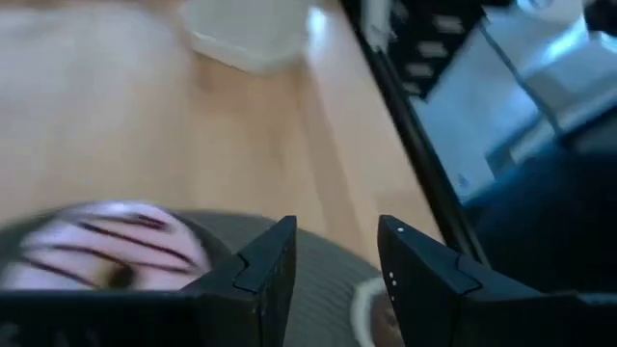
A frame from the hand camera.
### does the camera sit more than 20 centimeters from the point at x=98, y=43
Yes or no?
Yes.

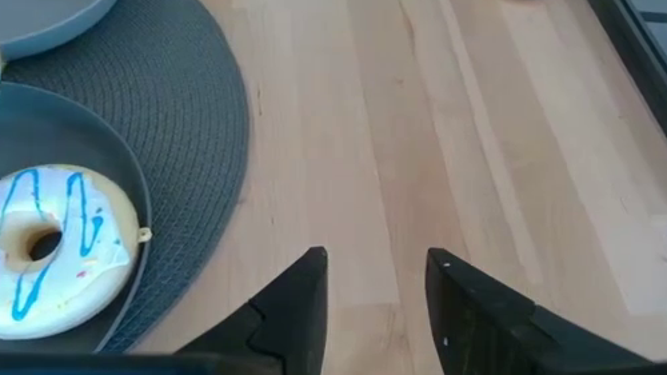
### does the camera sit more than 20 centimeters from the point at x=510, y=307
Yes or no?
No.

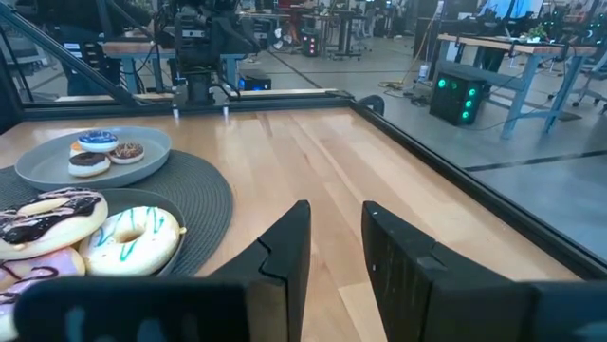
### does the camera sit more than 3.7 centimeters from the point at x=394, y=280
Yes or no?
Yes.

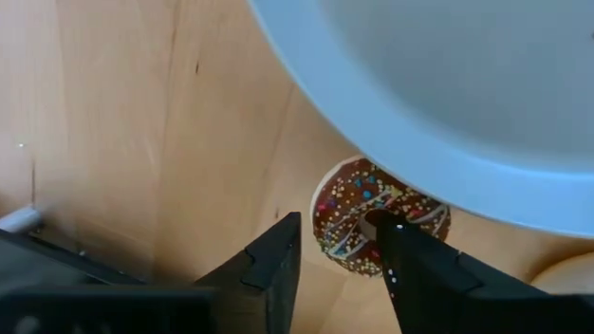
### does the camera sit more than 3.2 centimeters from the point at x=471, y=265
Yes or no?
Yes.

